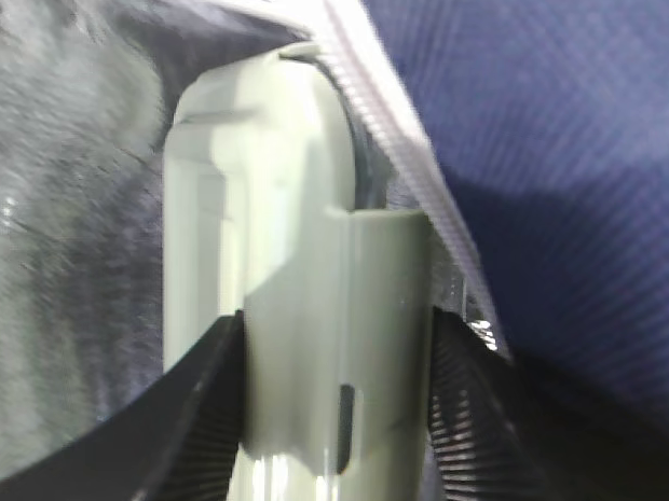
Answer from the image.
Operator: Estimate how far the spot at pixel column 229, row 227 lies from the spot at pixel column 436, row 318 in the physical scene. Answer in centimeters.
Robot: 5.0 cm
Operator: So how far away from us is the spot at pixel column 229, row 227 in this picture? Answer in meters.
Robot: 0.120 m
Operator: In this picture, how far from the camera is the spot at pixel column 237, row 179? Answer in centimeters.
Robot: 11.3 cm
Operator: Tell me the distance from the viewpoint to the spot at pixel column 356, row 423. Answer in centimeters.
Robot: 9.8 cm
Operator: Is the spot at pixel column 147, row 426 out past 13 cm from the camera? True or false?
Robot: False
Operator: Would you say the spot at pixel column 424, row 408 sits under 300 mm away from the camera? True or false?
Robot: True
